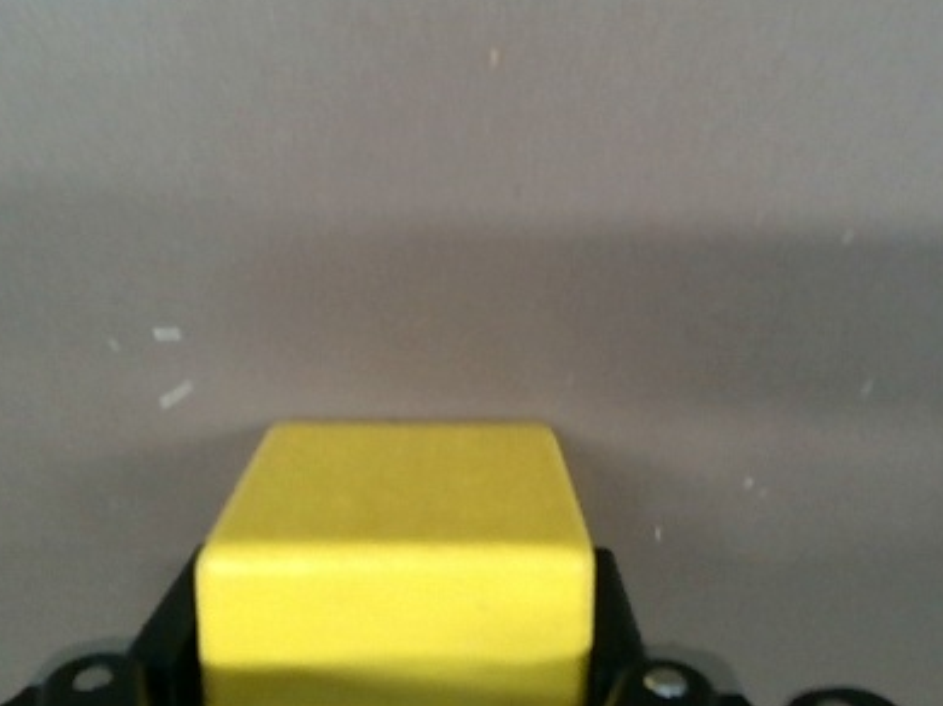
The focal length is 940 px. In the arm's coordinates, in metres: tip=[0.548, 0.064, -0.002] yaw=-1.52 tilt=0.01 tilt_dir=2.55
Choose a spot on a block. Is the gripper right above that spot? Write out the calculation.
Block: at (400, 569)
Spot straight below the gripper: (411, 598)
Gap right in the image ≈ 0.001 m
Gap up in the image ≈ 0.026 m
Image right, in the arm's axes = (cos(yaw), sin(yaw)) = (cos(-1.52), sin(-1.52)) = (0.051, -0.999)
Image up, in the arm's axes = (-sin(yaw), cos(yaw)) = (0.999, 0.051)
Move = gap right · image right + gap up · image up = 0.001 · (0.051, -0.999) + 0.026 · (0.999, 0.051) = (0.026, 0.000) m
Target = tip + move = (0.548, 0.064) + (0.026, 0.000) = (0.574, 0.064) m
Distance to move = √(0.026² + 0.000²) = 0.026 m
Lined up (within 0.02 m)? 0.026 ≥ 0.02, so no
